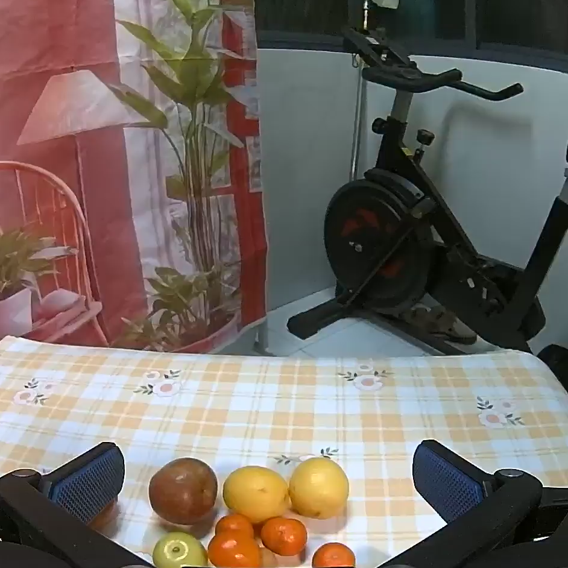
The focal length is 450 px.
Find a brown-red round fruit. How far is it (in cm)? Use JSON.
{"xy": [182, 491], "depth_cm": 38.5}
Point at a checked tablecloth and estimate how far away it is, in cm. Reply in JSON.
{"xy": [265, 401], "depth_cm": 56.4}
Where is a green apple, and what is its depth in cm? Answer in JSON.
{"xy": [179, 552], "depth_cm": 34.0}
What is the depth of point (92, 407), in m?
0.56
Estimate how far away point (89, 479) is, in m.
0.11
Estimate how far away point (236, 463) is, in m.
0.47
